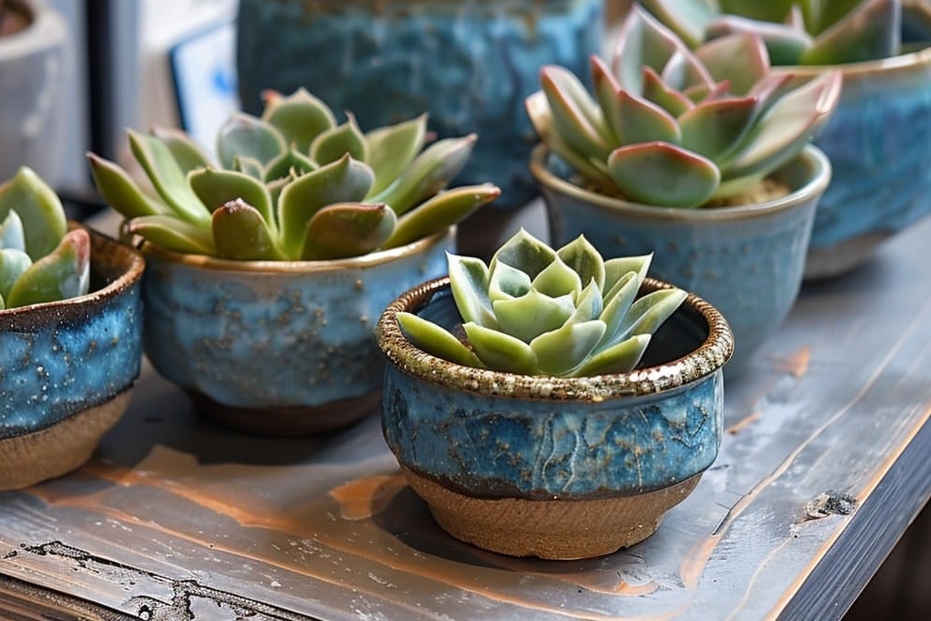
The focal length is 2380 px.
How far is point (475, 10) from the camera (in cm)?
76.2
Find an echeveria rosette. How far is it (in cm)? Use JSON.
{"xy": [292, 186], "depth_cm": 65.6}
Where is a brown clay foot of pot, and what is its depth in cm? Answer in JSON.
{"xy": [550, 520], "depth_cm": 61.5}
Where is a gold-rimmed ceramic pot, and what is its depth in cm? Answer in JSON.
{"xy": [424, 42], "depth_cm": 76.1}
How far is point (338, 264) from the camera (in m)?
0.660
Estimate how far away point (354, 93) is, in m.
0.769
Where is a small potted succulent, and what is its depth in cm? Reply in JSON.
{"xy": [283, 256], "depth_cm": 66.8}
